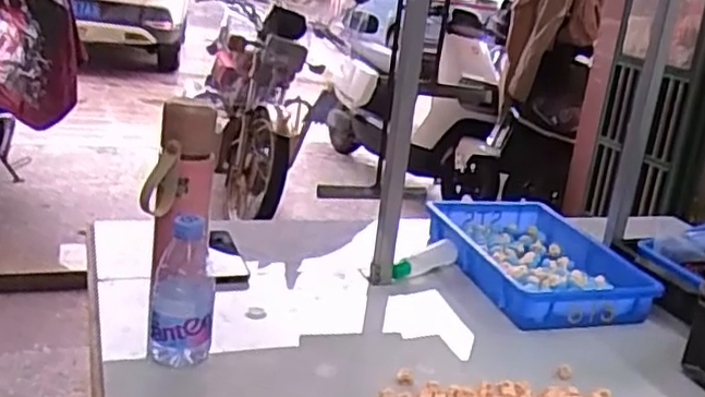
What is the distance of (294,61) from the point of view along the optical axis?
8.568 ft

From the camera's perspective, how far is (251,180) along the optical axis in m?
2.78

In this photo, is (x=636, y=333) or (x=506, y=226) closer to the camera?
(x=636, y=333)

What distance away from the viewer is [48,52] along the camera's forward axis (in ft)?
8.69

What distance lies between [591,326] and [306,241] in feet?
1.45

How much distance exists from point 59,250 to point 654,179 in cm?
210.5

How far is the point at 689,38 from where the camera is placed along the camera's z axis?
2.48 metres

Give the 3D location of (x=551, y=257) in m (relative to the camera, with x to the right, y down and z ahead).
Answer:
(0.326, 0.097, 1.149)

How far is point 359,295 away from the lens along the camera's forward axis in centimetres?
105.8

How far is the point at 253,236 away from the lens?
1.14 metres

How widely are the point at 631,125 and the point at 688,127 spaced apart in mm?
211

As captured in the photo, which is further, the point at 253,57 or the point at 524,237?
the point at 253,57

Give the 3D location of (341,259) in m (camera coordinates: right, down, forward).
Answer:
(-0.014, 0.090, 1.086)

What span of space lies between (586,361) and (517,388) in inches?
10.08

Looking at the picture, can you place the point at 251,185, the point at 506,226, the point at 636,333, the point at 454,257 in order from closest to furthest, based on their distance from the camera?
the point at 636,333, the point at 454,257, the point at 506,226, the point at 251,185

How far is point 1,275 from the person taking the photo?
2.32 m

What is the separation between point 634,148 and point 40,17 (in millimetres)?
2167

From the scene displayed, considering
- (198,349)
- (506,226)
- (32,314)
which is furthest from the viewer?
(32,314)

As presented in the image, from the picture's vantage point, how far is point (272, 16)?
269.9cm

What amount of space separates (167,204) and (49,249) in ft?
6.42

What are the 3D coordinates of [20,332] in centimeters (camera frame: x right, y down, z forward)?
(-93.0, 37.6, 216.0)

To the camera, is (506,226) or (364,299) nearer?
(364,299)

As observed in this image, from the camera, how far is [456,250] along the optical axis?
1.12 m
